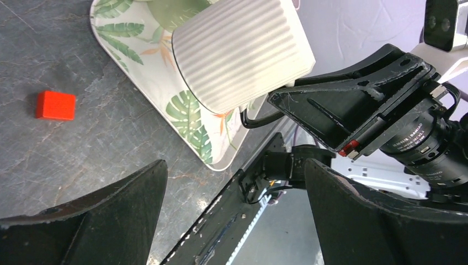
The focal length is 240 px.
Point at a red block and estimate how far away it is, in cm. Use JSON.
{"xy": [56, 102], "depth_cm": 22.3}
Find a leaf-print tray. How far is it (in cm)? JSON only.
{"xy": [133, 25], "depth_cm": 30.8}
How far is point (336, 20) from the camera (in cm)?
59.8
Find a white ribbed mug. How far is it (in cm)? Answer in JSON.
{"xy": [243, 52], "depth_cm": 17.2}
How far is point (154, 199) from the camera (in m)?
0.125
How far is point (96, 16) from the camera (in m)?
0.270
